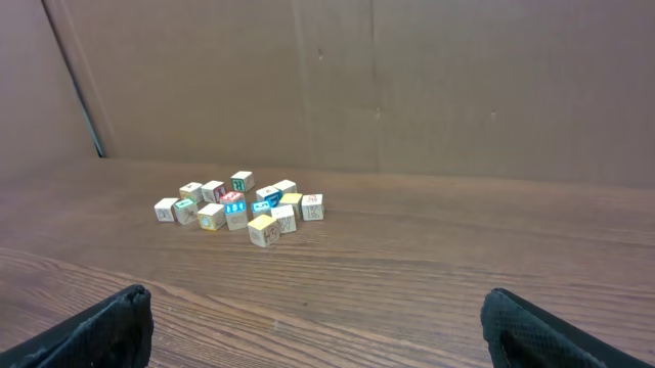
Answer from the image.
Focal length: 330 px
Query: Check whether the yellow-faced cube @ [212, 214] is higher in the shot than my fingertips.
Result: yes
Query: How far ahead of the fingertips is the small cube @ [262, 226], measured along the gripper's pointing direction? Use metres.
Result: about 0.314 m
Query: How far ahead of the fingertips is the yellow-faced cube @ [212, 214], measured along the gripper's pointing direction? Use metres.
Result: about 0.364 m
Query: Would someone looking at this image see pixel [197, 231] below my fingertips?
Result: no
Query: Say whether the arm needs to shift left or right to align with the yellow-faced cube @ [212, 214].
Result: left
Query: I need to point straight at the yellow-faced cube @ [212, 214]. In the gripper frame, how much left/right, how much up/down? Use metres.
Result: left 0.172 m, down 0.181 m
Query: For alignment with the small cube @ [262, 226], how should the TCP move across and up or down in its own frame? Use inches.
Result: left 3.4 in, down 6.7 in
